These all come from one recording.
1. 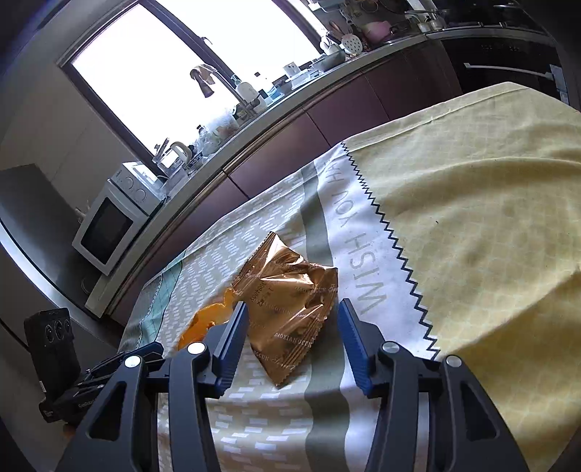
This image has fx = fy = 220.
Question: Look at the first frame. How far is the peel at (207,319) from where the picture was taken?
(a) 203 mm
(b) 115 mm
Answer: a

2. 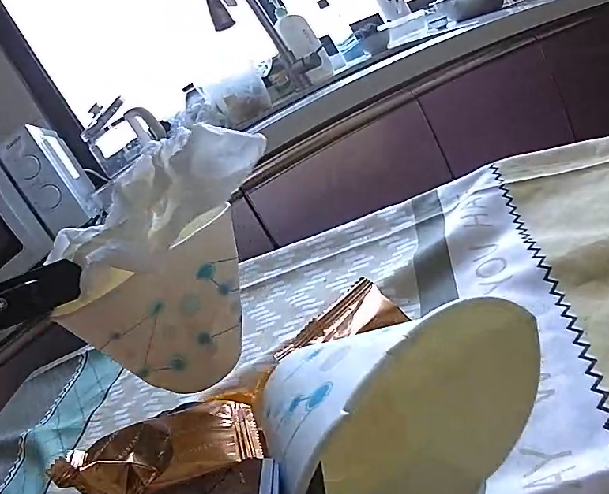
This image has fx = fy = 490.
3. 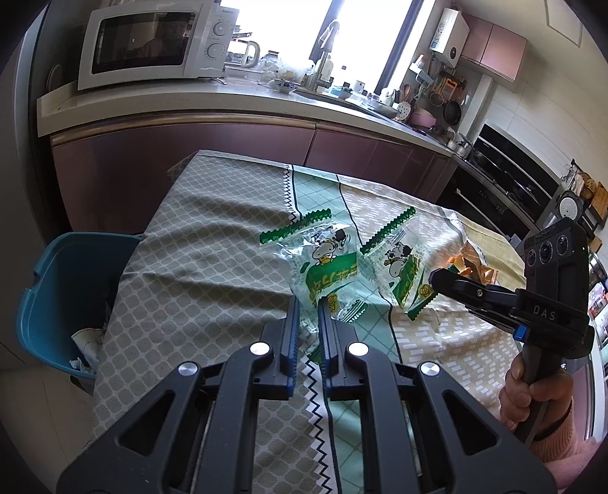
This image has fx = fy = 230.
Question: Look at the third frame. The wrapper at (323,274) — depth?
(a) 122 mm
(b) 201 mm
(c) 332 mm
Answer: a

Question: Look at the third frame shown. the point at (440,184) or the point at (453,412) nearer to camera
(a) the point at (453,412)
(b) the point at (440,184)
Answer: a

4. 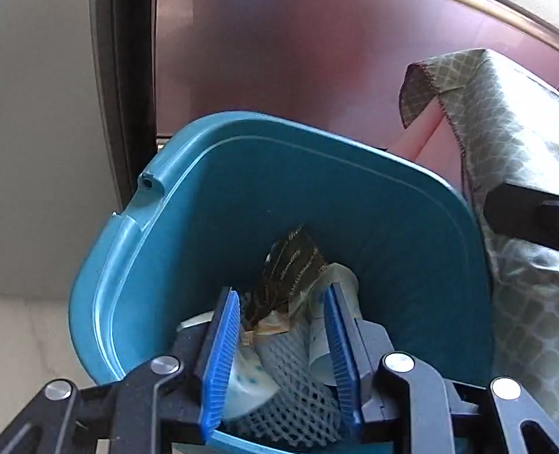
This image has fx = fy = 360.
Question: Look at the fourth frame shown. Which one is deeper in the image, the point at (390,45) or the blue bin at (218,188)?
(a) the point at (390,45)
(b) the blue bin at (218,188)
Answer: a

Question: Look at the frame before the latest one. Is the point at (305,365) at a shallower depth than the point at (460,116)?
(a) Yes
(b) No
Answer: a

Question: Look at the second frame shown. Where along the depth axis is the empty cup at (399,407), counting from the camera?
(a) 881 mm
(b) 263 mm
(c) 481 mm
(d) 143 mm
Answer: d

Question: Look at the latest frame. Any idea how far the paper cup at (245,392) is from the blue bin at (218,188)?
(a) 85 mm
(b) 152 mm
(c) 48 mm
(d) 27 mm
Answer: b

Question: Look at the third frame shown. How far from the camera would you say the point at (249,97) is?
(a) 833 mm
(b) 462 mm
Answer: b

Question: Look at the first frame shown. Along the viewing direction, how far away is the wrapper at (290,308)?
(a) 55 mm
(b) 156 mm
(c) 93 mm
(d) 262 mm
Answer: b

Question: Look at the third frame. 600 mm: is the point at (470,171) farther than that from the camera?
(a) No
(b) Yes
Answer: b

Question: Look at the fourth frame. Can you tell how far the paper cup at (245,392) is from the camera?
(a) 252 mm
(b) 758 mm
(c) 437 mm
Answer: a

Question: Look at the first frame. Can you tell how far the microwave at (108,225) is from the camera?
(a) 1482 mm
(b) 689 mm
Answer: b

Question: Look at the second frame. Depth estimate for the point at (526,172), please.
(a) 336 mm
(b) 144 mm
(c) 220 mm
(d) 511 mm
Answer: a

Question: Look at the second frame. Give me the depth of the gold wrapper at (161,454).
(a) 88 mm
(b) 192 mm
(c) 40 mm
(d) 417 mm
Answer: b

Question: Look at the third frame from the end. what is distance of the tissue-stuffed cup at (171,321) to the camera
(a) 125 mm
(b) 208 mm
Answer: b

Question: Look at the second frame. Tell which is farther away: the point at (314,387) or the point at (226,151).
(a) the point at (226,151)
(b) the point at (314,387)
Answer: a

